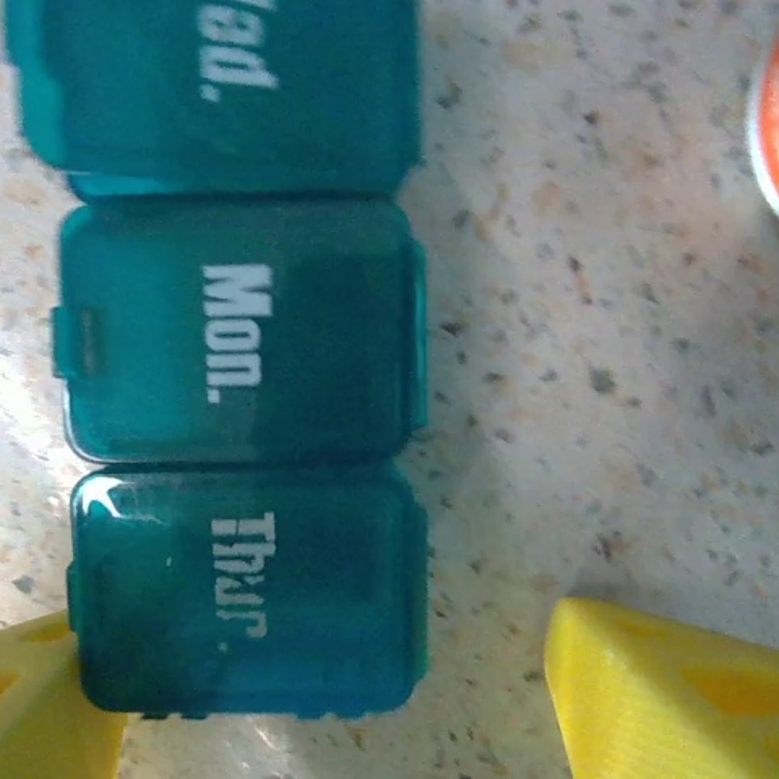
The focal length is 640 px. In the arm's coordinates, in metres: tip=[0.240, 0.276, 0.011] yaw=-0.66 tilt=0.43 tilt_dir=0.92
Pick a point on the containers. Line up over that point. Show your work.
Containers: at (241, 489)
Spot straight below the gripper: (341, 631)
Gap right in the image ≈ -0.011 m
Gap up in the image ≈ 0.026 m
Image right, in the arm's axes = (cos(yaw), sin(yaw)) = (cos(-0.66), sin(-0.66)) = (0.790, -0.613)
Image up, in the arm's axes = (-sin(yaw), cos(yaw)) = (0.613, 0.790)
Move = gap right × image right + gap up × image up = -0.011 × (0.790, -0.613) + 0.026 × (0.613, 0.790) = (0.007, 0.027) m
Goal = tip + move = (0.240, 0.276) + (0.007, 0.027) = (0.247, 0.303) m
Distance to move = √(0.007² + 0.027²) = 0.028 m
Lined up before the move (within 0.02 m)? 0.028 ≥ 0.02, so no
